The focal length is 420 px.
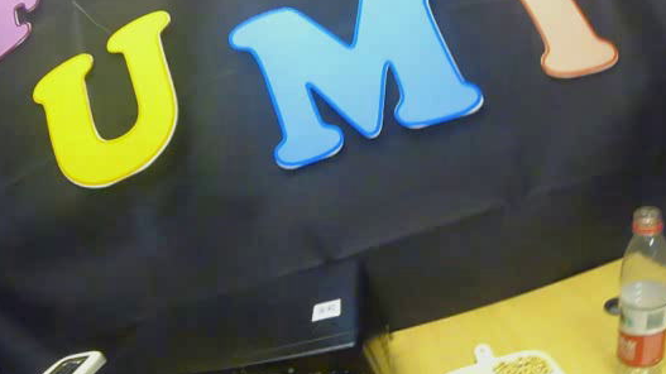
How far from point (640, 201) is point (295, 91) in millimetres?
633

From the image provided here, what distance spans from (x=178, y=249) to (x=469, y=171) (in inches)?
19.54

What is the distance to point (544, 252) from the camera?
1.990 feet

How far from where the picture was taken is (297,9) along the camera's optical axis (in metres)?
0.60

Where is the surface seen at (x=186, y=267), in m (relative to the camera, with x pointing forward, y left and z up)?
(0.650, 0.252, -0.150)

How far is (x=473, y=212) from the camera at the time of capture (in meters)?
0.61

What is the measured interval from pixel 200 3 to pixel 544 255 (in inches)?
29.64

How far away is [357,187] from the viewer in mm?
616

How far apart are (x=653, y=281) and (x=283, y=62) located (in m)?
0.58

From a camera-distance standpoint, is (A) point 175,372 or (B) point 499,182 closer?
(A) point 175,372

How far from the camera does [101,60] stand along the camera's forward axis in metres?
0.62

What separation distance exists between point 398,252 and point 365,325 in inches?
10.73

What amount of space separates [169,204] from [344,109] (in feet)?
1.09

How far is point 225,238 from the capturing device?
0.64 metres

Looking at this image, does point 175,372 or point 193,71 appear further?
point 193,71

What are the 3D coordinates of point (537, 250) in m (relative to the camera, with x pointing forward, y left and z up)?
(0.607, -0.342, -0.108)

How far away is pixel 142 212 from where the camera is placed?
644 mm

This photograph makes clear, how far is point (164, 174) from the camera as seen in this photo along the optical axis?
0.64 m

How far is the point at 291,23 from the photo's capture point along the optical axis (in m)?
0.59

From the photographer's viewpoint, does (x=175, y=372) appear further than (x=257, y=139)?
No

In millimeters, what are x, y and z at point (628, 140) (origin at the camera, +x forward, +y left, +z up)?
(573, -515, 119)
